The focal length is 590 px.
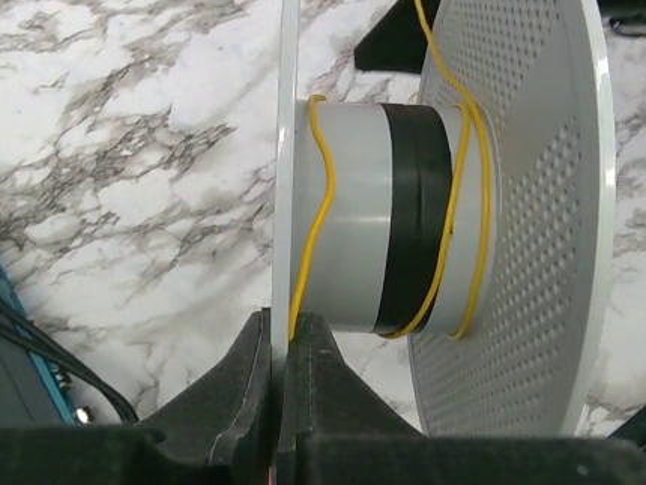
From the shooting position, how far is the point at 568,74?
0.131 metres

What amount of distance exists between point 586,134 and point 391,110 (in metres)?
0.074

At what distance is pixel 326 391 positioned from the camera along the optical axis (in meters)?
0.092

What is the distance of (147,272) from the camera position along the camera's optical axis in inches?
17.65

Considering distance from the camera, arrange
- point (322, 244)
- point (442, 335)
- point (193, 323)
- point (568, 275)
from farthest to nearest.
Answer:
point (193, 323)
point (442, 335)
point (322, 244)
point (568, 275)

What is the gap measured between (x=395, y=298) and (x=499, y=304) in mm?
31

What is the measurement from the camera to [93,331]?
42.7cm

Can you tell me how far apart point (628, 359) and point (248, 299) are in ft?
1.050

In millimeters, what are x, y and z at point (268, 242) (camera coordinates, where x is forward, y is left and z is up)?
(473, 44, 0)

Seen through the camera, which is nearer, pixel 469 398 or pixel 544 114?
pixel 544 114

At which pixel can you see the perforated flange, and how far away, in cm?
[516,173], 15.6 cm

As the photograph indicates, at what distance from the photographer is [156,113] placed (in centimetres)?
49.6

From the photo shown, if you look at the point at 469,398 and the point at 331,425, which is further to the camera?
the point at 469,398

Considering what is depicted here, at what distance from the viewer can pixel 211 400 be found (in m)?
0.088

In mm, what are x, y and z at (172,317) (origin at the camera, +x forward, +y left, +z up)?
(440, 114, -57)

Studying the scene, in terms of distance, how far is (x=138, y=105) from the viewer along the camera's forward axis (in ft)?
1.625

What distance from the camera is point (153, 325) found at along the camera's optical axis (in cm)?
43.6

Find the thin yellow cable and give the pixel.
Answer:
[329, 180]

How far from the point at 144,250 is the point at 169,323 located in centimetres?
6.1
